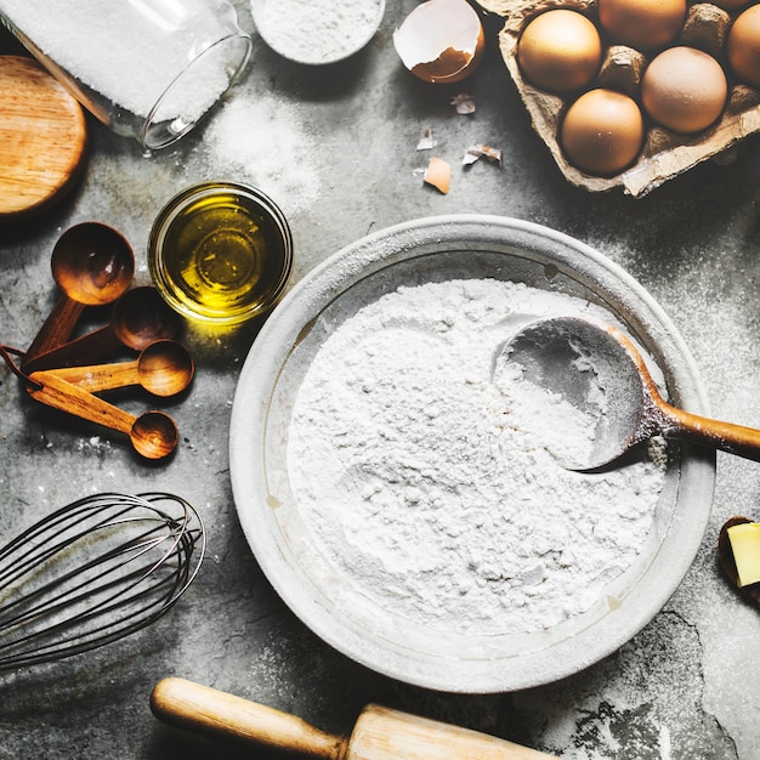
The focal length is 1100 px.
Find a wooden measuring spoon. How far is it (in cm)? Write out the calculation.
Location: (118, 333)
Edge pixels: (27, 370), (170, 307)
Size in pixels = √((170 - 27)² + (370 - 307)²) = 156 px
Real size ≈ 8.5 cm
Distance = focal length × real size / size in pixels = 1100 × 8.5 / 156 = 59.9 cm
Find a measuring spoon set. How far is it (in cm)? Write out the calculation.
Location: (129, 329)
Edge pixels: (75, 225), (141, 455)
Size in pixels = √((141 - 75)² + (455 - 225)²) = 239 px
Real size ≈ 12.9 cm
Distance = focal length × real size / size in pixels = 1100 × 12.9 / 239 = 59.4 cm
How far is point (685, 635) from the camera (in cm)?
57.9
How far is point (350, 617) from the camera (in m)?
0.555
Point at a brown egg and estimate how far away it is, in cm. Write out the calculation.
Location: (602, 132)
Edge pixels: (582, 170), (622, 94)
Size in pixels = √((622 - 582)² + (170 - 94)²) = 86 px
Real size ≈ 4.4 cm
Distance = focal length × real size / size in pixels = 1100 × 4.4 / 86 = 56.3 cm
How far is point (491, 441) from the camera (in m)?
0.538
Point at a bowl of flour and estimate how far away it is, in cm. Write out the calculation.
Location: (455, 463)
Edge pixels: (324, 262), (590, 663)
Size in pixels = √((590 - 324)² + (663 - 262)²) = 481 px
Real size ≈ 24.2 cm
Distance = focal length × real size / size in pixels = 1100 × 24.2 / 481 = 55.3 cm
